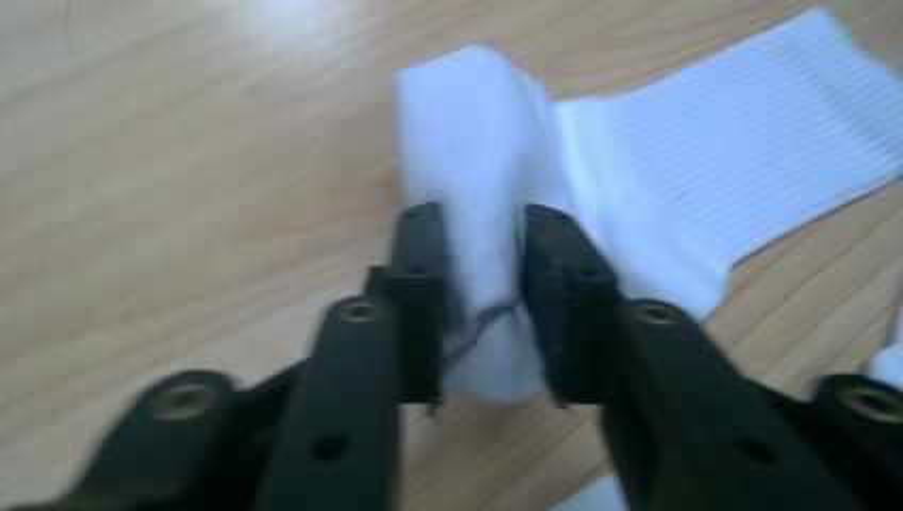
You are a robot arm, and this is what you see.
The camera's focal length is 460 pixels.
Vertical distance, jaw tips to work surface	3.3 cm.
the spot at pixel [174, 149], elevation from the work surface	0.0 cm.
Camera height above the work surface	13.7 cm.
